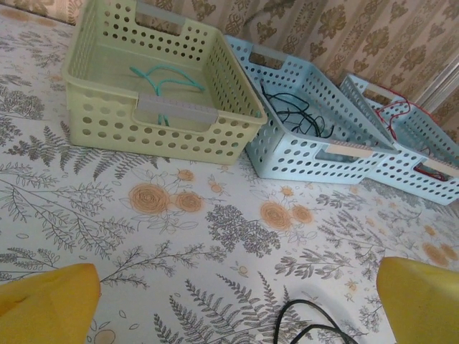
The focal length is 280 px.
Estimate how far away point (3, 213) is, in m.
0.218
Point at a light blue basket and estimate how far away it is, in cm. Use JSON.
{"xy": [281, 153], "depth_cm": 34.0}
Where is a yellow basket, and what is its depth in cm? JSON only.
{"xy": [115, 107], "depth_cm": 26.2}
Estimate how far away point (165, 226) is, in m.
0.265
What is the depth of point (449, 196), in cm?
50.3
